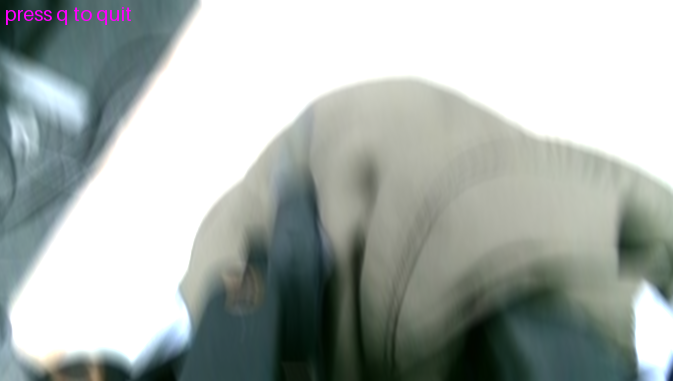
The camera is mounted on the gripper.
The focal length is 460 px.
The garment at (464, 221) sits 3.0 inches from the camera.
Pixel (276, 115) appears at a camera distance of 18.0 inches.
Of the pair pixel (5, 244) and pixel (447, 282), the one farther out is pixel (5, 244).
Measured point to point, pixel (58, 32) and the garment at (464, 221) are 72.7 inches apart.
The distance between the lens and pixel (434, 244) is 3.1 inches.
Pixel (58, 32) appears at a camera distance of 61.0 inches.
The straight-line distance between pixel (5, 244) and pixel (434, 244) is 61.9 inches.
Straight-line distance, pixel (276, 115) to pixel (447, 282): 15.8 inches.
